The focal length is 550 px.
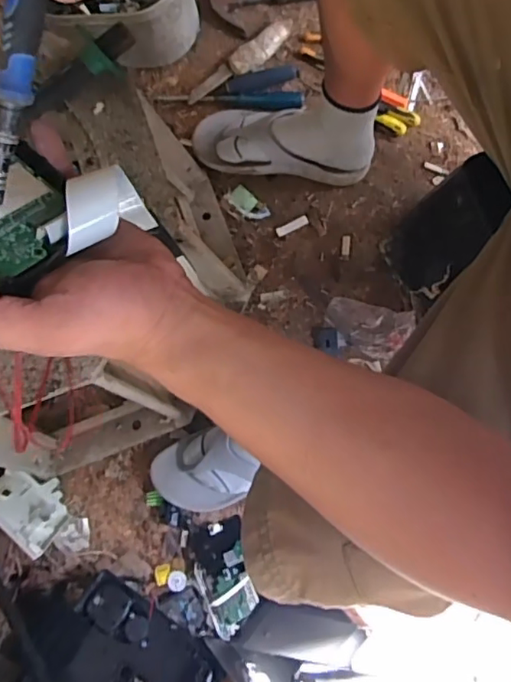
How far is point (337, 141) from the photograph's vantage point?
76.2cm

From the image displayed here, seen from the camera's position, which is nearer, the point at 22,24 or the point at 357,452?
the point at 22,24

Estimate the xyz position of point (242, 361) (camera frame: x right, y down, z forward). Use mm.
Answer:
(-6, 9, 278)

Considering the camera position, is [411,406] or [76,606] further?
[76,606]

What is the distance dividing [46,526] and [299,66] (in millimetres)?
780

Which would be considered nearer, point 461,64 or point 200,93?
point 461,64

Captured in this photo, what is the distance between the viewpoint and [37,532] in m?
0.755

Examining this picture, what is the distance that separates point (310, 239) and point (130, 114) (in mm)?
400

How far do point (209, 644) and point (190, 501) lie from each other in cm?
17.4

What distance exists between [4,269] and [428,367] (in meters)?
0.258

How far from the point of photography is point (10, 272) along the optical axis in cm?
25.3

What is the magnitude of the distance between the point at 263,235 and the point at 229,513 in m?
0.414

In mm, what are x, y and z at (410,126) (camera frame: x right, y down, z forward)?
(254, -352, 855)

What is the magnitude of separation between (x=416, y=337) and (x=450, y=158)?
0.592 metres

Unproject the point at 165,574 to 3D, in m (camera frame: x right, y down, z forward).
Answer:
(-0.121, 0.316, 0.812)

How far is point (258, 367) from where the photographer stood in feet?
0.913

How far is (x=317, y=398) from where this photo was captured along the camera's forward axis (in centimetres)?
27.7

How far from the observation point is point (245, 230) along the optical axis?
33.98 inches

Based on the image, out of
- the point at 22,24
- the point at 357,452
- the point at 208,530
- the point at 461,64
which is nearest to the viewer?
the point at 22,24

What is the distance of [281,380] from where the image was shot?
0.911 ft

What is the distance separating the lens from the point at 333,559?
0.325 meters

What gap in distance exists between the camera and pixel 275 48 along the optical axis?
853 millimetres

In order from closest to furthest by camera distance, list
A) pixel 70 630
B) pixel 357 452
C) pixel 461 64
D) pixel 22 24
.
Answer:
pixel 22 24 < pixel 357 452 < pixel 461 64 < pixel 70 630
